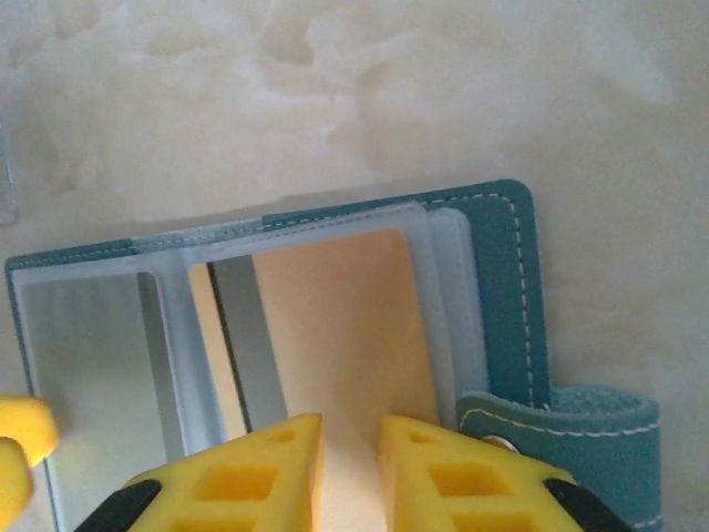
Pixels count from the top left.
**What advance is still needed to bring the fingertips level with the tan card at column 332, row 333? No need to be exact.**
Around 1 centimetre to go.

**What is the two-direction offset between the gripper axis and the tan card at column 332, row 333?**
You'd move 0.2 inches left and 0.8 inches up.

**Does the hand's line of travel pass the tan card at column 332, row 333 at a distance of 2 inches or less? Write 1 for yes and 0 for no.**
1

